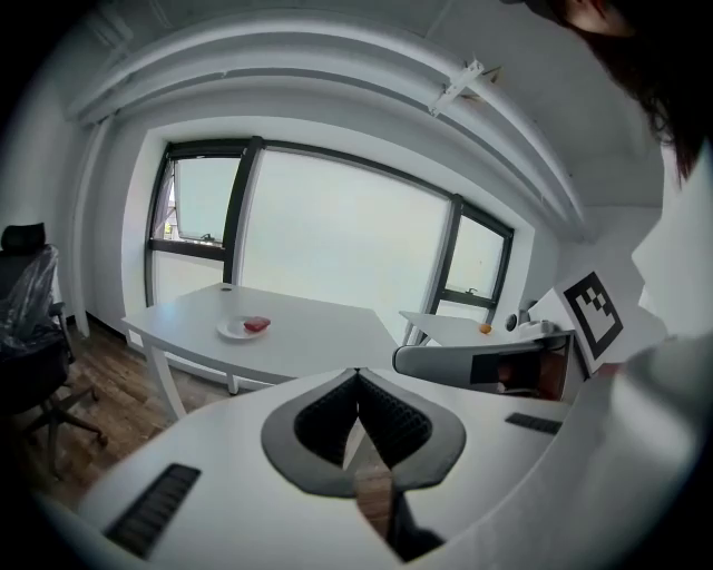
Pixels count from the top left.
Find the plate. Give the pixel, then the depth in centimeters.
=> (234, 328), 43.3 cm
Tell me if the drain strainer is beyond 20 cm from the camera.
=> I can't tell, because I don't see any drain strainer.
